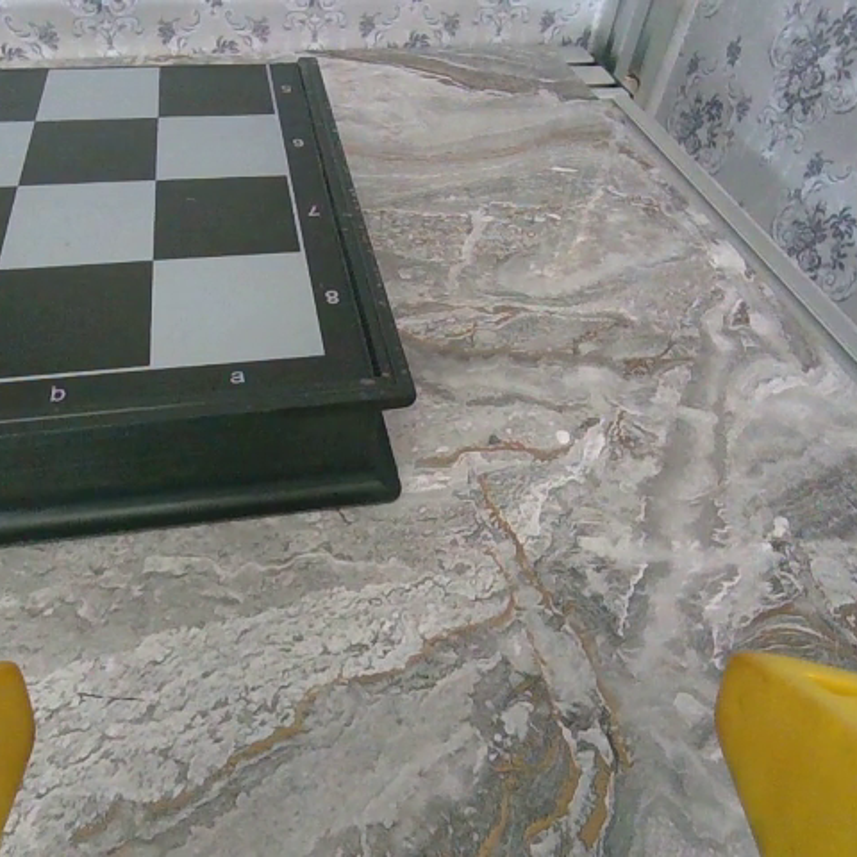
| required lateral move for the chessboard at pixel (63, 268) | left |
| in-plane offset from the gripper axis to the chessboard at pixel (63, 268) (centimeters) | left 8, up 3 |
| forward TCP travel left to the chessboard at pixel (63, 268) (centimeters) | 11 |
